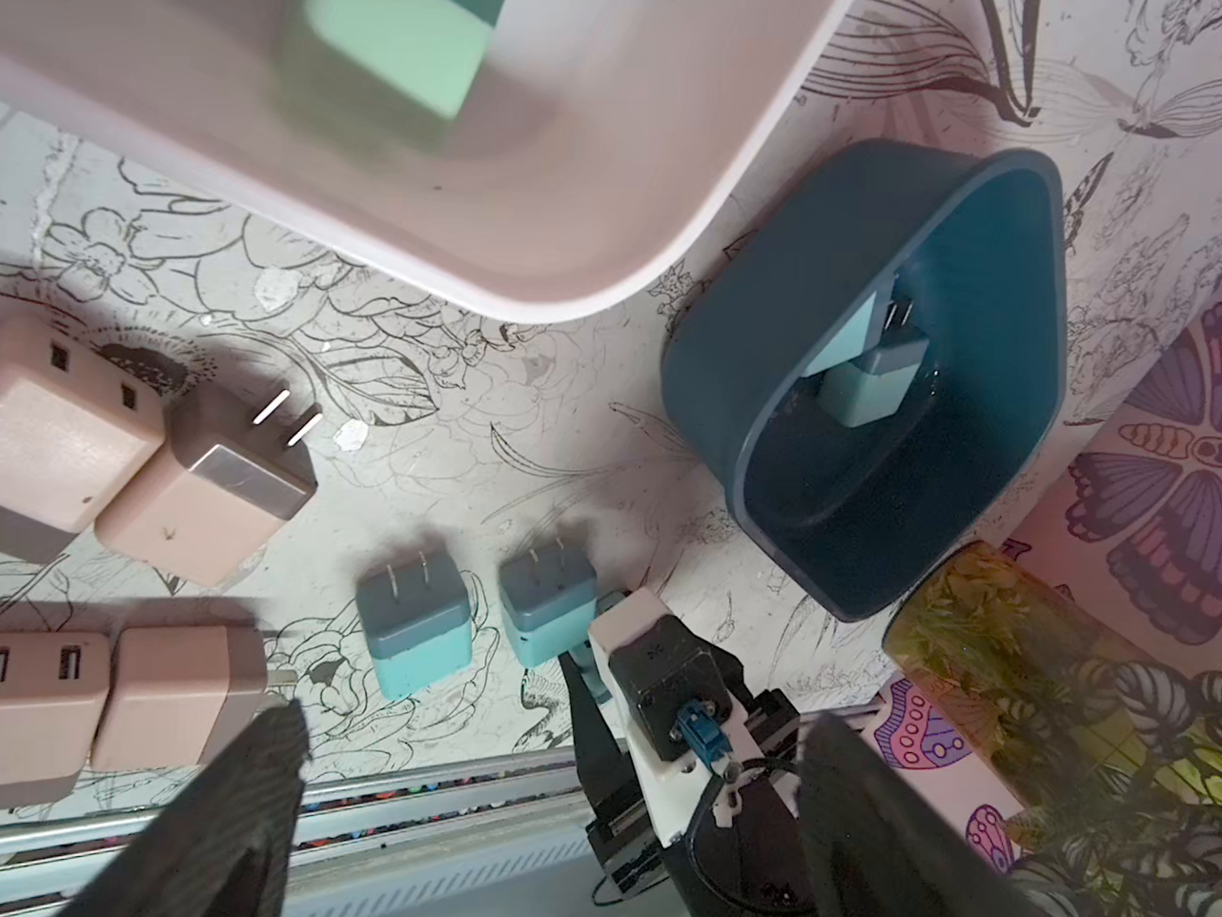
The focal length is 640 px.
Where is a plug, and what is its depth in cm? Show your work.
Pixel: (24, 684)
Edges: (8, 632), (8, 807)
Span in the image = 807 - 632 = 175 px
Real span ≈ 5.1 cm
Distance = focal length * real span / span in the image = 640 * 5.1 / 175 = 18.7 cm
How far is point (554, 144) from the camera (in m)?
0.199
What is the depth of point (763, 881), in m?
0.251
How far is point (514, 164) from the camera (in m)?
0.196
